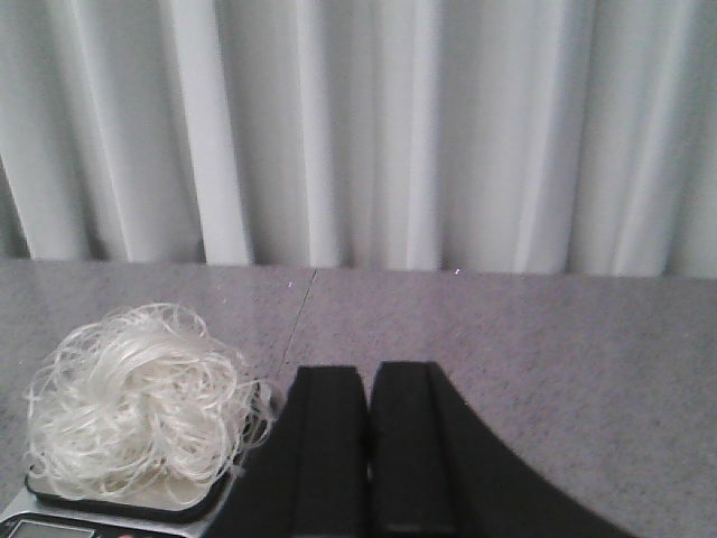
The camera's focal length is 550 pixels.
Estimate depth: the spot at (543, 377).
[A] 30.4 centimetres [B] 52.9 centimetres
[B] 52.9 centimetres
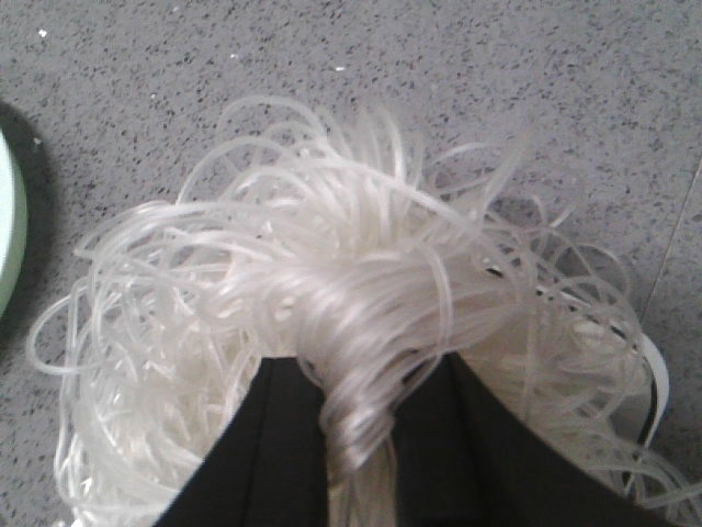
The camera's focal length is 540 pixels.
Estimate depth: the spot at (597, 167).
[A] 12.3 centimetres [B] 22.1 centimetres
[B] 22.1 centimetres
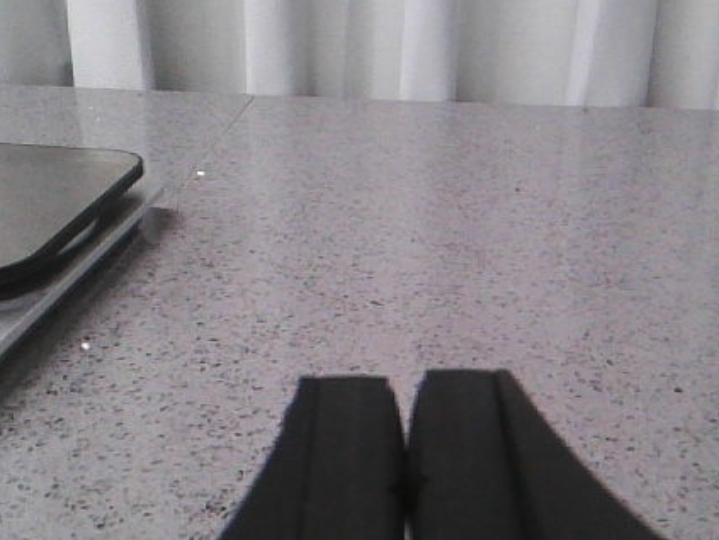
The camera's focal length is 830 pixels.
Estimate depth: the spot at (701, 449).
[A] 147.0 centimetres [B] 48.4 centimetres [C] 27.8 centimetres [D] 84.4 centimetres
[C] 27.8 centimetres
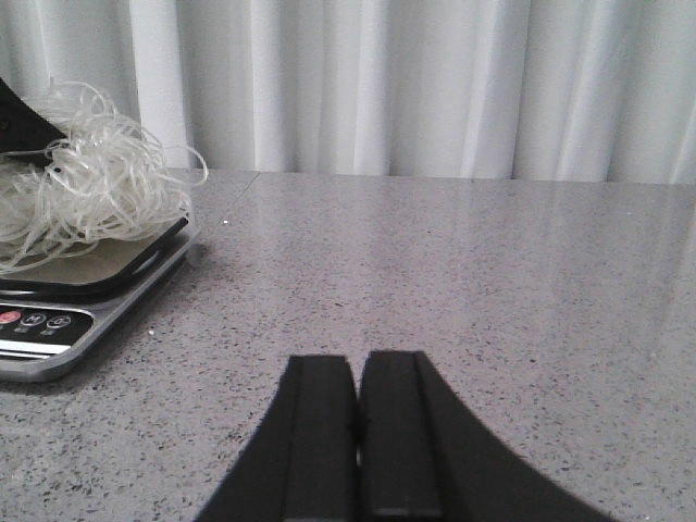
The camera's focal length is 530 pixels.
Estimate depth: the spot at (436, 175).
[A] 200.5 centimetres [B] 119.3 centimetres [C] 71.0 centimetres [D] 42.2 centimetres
[C] 71.0 centimetres
